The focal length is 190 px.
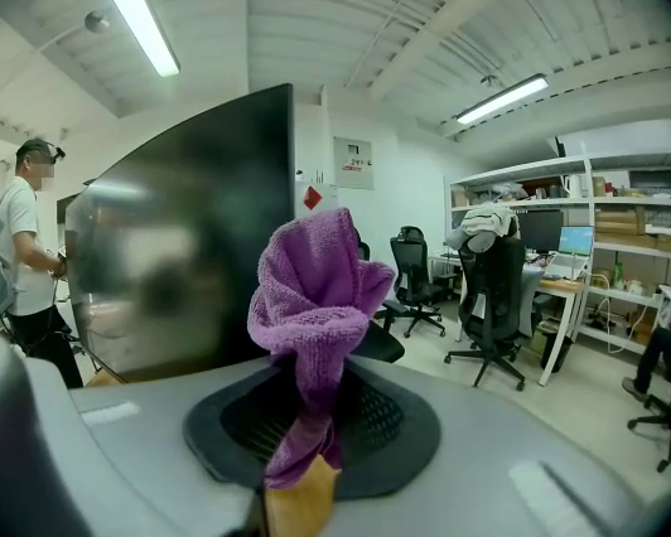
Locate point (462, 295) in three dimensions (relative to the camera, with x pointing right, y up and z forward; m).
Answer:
(1.151, -0.250, 1.566)

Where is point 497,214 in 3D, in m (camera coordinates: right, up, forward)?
(0.864, 0.276, 0.828)

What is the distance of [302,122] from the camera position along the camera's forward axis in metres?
1.790

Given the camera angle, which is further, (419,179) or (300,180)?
(419,179)

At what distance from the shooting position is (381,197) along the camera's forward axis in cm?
202.1

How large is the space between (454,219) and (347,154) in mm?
1847

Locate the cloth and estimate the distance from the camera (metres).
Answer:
[314,298], 0.104 metres

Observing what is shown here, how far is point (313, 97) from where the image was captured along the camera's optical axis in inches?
70.28

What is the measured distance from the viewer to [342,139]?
1762 millimetres

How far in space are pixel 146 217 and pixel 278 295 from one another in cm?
17.4

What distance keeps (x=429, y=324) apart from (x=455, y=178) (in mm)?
2283

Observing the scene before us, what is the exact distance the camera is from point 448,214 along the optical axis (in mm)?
2548

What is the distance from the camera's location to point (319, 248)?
9.8 centimetres

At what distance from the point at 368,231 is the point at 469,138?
2.461 metres

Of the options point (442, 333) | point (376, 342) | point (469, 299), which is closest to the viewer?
point (376, 342)

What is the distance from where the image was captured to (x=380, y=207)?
203.9cm

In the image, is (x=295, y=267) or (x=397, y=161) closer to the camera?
(x=295, y=267)

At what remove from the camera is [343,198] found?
1.877 metres
